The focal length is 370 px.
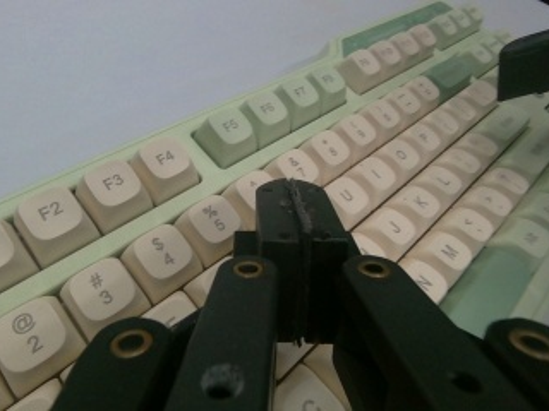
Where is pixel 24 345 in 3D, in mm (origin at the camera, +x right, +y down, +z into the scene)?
(-58, 33, 82)

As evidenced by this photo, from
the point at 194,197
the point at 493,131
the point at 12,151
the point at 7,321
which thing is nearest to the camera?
the point at 7,321

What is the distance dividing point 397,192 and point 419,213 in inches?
0.60

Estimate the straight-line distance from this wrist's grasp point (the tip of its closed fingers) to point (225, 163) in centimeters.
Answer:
3.5

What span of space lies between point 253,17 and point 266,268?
0.239 meters

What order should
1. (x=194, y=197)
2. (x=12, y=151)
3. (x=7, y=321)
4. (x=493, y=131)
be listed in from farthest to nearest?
(x=493, y=131)
(x=12, y=151)
(x=194, y=197)
(x=7, y=321)

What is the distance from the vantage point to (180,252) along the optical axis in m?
0.106

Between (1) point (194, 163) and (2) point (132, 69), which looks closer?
(1) point (194, 163)

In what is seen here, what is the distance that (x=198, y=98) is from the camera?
7.83 inches

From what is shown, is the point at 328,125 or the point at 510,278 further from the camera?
the point at 328,125

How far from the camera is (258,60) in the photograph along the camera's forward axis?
9.12 inches

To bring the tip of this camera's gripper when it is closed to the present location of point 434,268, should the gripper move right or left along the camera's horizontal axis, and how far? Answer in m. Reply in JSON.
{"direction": "right", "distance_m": 0.052}

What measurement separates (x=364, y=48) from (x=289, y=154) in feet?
0.341

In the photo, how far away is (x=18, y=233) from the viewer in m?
0.097

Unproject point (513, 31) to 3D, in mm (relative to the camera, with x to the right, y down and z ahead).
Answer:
(208, -152, 338)

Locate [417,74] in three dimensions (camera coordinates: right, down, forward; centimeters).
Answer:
(7.6, -7.0, 20.3)

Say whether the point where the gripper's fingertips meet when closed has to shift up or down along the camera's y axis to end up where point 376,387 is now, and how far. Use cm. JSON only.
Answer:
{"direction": "down", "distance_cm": 3.0}

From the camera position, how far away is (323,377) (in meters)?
0.100

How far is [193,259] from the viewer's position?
0.349ft

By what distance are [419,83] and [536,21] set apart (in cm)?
27.4

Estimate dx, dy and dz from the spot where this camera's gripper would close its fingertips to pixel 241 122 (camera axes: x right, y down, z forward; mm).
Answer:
(-15, -33, 26)

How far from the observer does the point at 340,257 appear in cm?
7.8

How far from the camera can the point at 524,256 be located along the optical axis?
0.145m

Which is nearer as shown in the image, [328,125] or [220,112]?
[220,112]

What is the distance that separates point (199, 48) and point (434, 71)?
134mm

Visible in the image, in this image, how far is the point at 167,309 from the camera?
98 millimetres

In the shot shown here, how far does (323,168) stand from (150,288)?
0.251 feet
